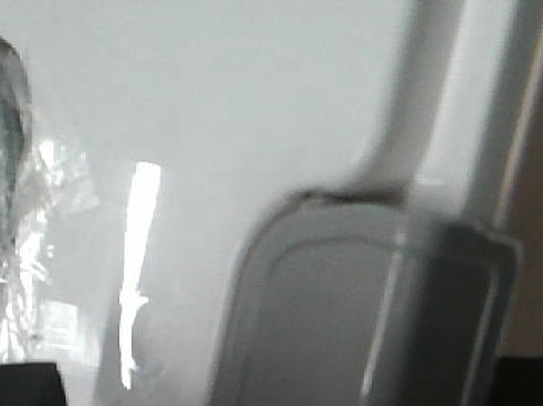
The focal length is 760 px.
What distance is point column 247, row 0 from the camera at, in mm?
112 millimetres.
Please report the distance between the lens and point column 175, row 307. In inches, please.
4.8 inches.
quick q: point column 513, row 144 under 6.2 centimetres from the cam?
No.
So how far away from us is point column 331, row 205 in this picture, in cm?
9.7 centimetres.
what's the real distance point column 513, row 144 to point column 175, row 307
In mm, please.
58 millimetres.
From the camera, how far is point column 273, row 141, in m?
0.106 metres.
